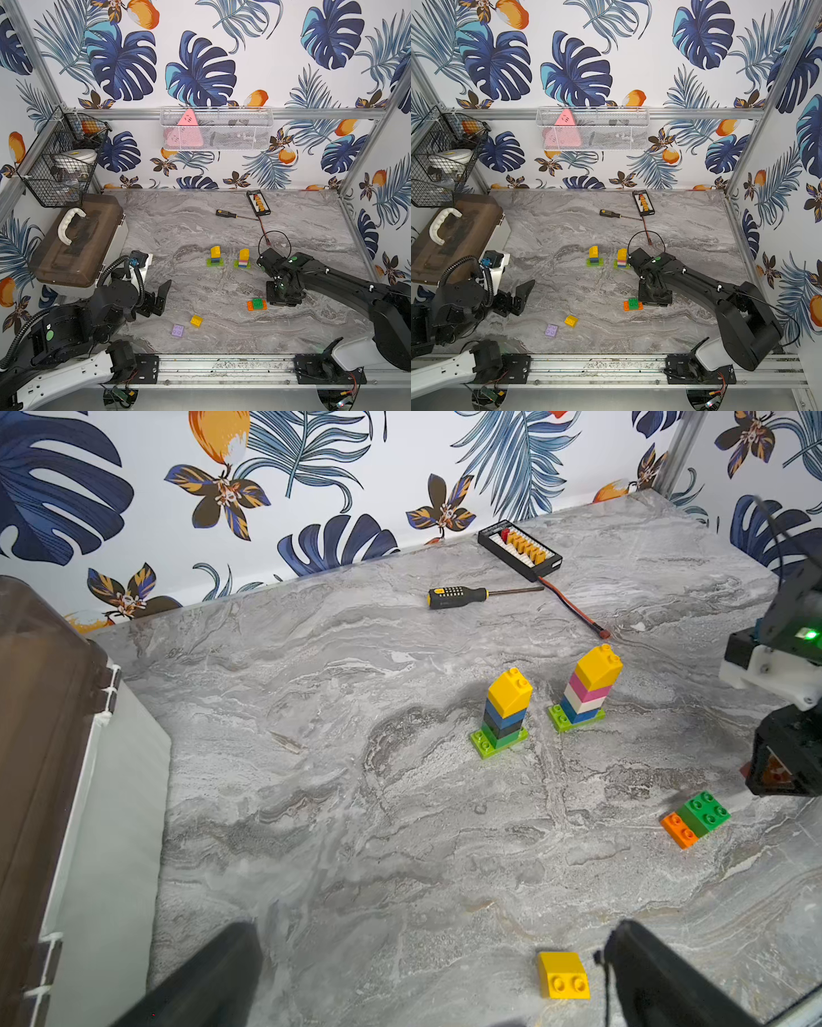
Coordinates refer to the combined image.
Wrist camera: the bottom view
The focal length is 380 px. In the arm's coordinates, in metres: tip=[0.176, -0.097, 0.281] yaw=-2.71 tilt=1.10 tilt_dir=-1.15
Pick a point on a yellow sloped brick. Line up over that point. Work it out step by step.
Yellow sloped brick: at (563, 974)
Where the gripper would land: (431, 1001)
Gap right in the picture: about 0.107 m
Gap up in the picture: about 0.015 m
Picture right, in the arm's axes = (cos(yaw), sin(yaw)) = (cos(-2.71), sin(-2.71)) = (-0.908, -0.418)
Picture up, in the arm's axes = (-sin(yaw), cos(yaw)) = (0.418, -0.908)
Move = gap right * picture right + gap up * picture up = 0.107 * (-0.908, -0.418) + 0.015 * (0.418, -0.908) = (-0.091, -0.058) m
Target = tip + move = (0.176, -0.097) + (-0.091, -0.058) = (0.085, -0.155) m
Distance to move = sqrt((-0.091)^2 + (-0.058)^2) = 0.108 m
Lined up before the move (within 0.02 m)? 0.108 >= 0.02, so no
